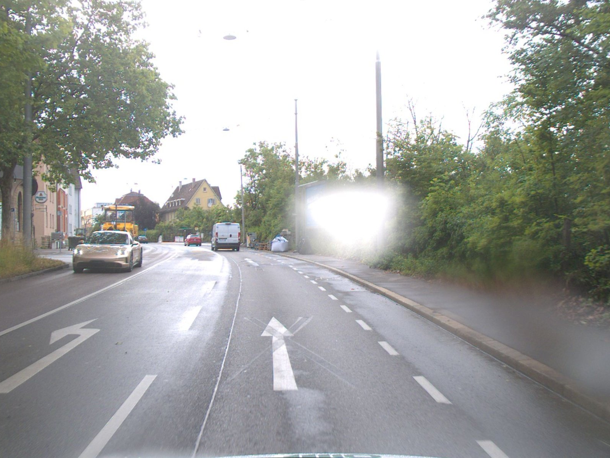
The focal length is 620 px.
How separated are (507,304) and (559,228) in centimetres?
157

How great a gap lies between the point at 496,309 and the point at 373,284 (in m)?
5.26

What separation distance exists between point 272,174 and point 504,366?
6664 centimetres

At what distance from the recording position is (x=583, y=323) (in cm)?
894

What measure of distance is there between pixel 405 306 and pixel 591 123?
5.44 m

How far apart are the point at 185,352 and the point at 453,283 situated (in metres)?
8.83

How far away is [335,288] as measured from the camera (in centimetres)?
1563

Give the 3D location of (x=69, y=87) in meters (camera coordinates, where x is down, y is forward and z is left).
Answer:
(-4.71, 21.52, 8.28)

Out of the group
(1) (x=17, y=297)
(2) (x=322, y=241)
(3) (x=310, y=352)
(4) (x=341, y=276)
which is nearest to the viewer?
(3) (x=310, y=352)

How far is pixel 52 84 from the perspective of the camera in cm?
2277

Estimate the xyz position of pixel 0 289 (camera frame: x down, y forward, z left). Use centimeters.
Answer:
(147, 1558, 772)

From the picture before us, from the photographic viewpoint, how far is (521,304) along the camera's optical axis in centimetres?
1096

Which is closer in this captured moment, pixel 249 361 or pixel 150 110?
pixel 249 361

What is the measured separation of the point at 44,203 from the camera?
204 feet

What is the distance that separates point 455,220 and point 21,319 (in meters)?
10.2

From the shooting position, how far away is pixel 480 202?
1602cm

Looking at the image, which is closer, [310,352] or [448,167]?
[310,352]

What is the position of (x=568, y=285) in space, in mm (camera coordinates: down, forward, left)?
(1032, 11820, -5034)

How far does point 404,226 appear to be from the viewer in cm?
2116

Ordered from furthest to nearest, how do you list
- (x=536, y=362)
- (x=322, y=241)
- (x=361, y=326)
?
(x=322, y=241), (x=361, y=326), (x=536, y=362)

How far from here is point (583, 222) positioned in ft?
33.3

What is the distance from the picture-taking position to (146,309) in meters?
11.8

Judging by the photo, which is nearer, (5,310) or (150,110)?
(5,310)
